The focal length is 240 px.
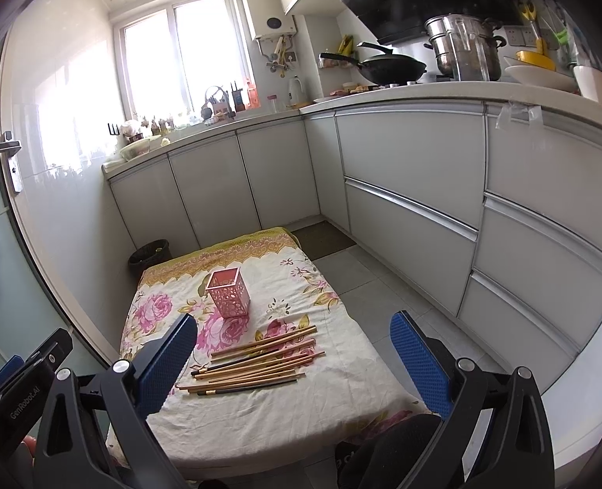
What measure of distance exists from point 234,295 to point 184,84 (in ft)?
6.046

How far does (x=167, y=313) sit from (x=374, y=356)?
0.566 meters

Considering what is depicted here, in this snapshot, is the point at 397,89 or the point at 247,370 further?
the point at 397,89

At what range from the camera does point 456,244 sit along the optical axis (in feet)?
1.942

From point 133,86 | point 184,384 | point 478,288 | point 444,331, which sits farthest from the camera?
point 133,86

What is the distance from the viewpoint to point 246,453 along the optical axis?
10.29 inches

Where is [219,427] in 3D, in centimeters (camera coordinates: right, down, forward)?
(-13.7, 31.3, 30.7)

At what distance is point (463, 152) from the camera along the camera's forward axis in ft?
1.506

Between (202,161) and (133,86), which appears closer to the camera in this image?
(202,161)

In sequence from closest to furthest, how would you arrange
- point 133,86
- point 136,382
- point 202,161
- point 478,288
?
1. point 136,382
2. point 478,288
3. point 202,161
4. point 133,86

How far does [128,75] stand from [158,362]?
7.510 feet

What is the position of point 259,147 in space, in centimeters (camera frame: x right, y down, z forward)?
(-23.3, -55.0, 127.1)

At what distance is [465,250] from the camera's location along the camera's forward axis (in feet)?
1.839

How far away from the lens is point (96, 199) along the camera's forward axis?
2.800ft

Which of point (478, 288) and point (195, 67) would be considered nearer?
point (478, 288)

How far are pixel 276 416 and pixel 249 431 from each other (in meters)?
0.054

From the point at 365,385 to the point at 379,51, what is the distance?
1668 millimetres

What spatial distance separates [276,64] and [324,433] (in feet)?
6.827

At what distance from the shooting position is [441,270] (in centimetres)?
68.4

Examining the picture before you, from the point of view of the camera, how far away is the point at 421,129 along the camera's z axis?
562 mm

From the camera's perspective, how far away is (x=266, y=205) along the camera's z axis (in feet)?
4.702

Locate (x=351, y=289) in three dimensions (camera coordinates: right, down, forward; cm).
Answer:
(22.1, 19.6, 102.5)

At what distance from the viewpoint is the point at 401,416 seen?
0.290m
